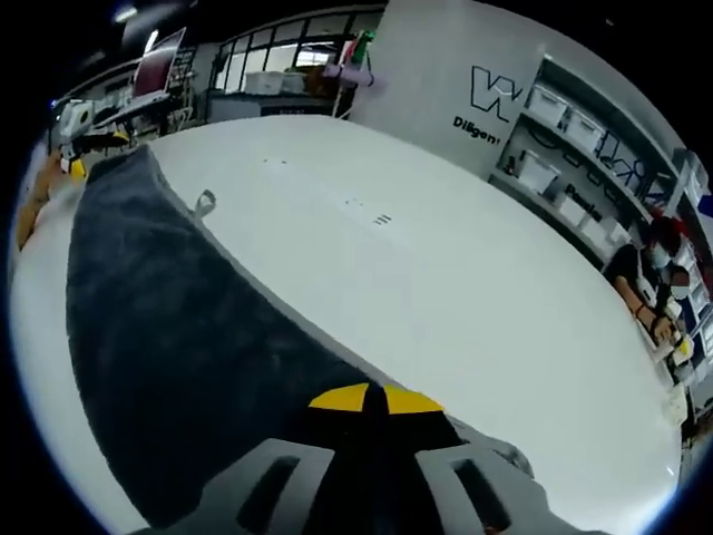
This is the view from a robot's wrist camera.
**Question:** Is it more than 50 millimeters from the camera to the towel at 167,301?
**Answer:** Yes.

**Question:** The white table at 468,290 — depth? Use a full sentence.
**Answer:** The white table at 468,290 appears at a camera distance of 216 millimeters.

**Question:** Along the camera's viewing axis, how much farther is the point at 468,319 than the point at 183,359? Use a full sentence.
**Answer:** From the camera, the point at 468,319 is more distant than the point at 183,359 by 97 millimeters.

**Question:** Who's closer to the camera, the point at 169,221 or the point at 383,83? Use a full sentence.
**Answer:** Of the point at 169,221 and the point at 383,83, the shallower in depth is the point at 169,221.

**Question:** How far from the point at 368,253 is the towel at 167,301? Use a full sentence.
**Answer:** Measured in 3D, the distance from the towel at 167,301 to the point at 368,253 is 168 millimeters.

**Question:** Compute the depth of the point at 368,253 in camera coordinates. Use a full sentence.
**Answer:** The depth of the point at 368,253 is 213 millimeters.

**Question:** Checking: how far is the point at 384,256 from my camera right now? Use a full sentence.
**Answer:** The point at 384,256 appears at a camera distance of 216 millimeters.

**Question:** Find the depth of the point at 206,155. Use a full sentence.
**Answer:** The image puts the point at 206,155 at a depth of 302 millimeters.

